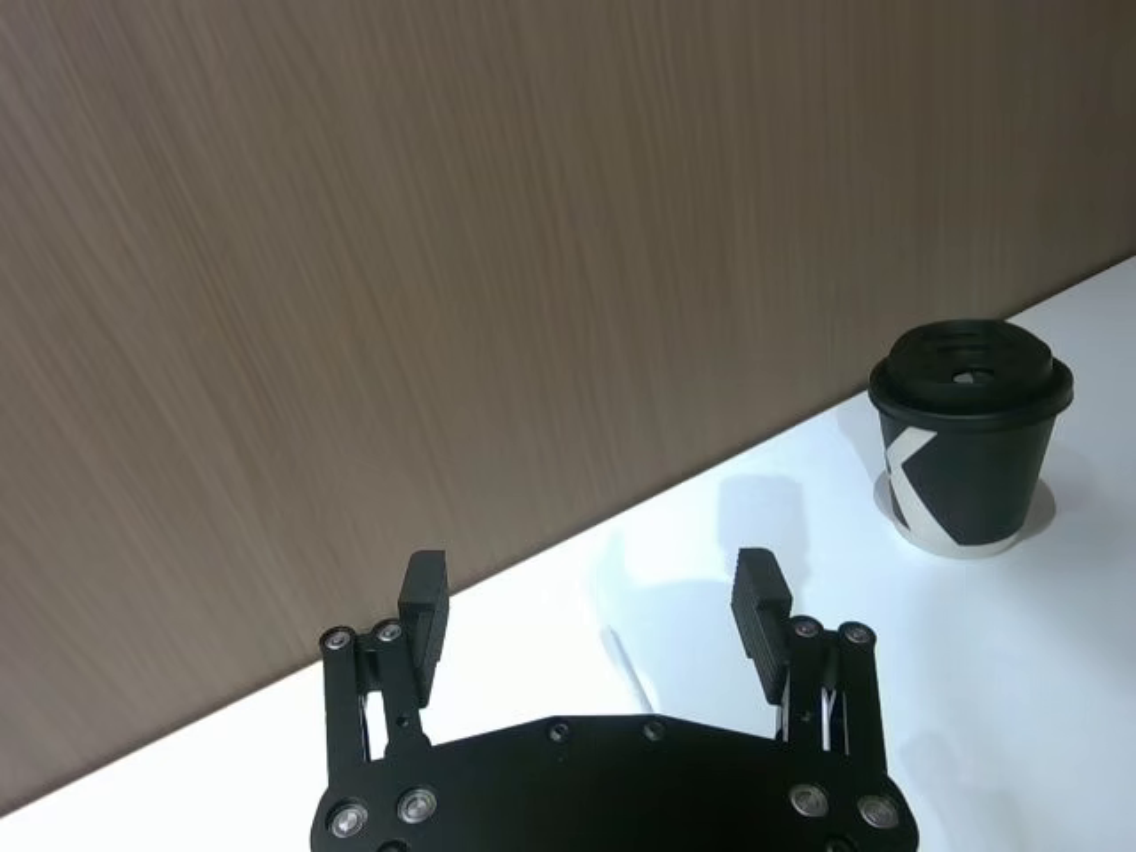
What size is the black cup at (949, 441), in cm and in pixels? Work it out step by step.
Real span ≈ 12.3 cm
Edge pixels: (911, 540), (996, 321)
Span in the image = √((996 - 911)² + (540 - 321)²) = 235 px
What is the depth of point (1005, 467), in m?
0.333
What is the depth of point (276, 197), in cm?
32.3
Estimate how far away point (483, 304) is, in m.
0.388
